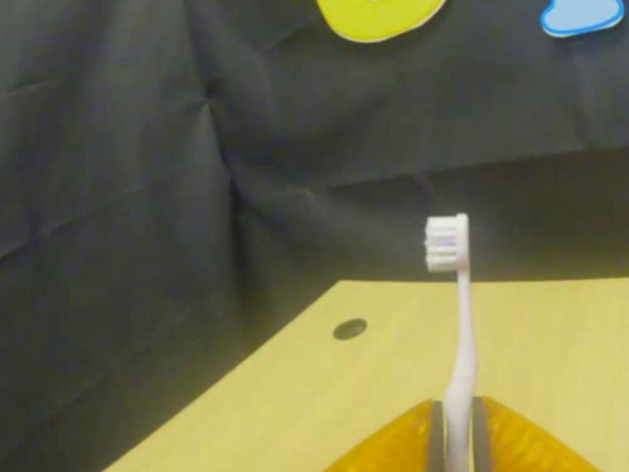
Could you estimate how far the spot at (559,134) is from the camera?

Around 0.418 m.

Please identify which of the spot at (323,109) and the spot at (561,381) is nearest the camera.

The spot at (561,381).

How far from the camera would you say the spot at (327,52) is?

Around 0.624 m.

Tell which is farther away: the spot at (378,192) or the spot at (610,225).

The spot at (378,192).

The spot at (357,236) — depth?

Around 0.725 m.

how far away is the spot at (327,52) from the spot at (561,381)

Around 0.639 m.

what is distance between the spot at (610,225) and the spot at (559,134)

Around 0.153 m.

